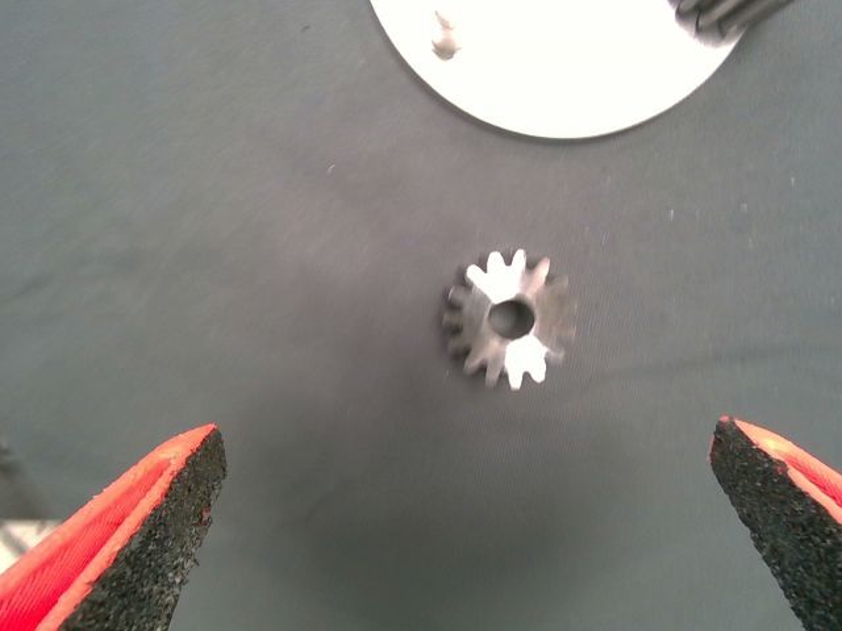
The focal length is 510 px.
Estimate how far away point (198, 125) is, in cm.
17.2
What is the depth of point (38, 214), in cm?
17.6
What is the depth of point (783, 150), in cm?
17.8
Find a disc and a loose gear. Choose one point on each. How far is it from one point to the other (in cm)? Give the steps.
Disc: pixel (553, 67), depth ≈ 16.6 cm
Loose gear: pixel (509, 321), depth ≈ 16.4 cm
Difference across the image ≈ 8.5 cm
Depth difference = 16.6 − 16.4 = 0.2 cm
Straight-line distance = √(difference across the image² + depth difference²) = √(8.5² + 0.2²) = 8.5 cm
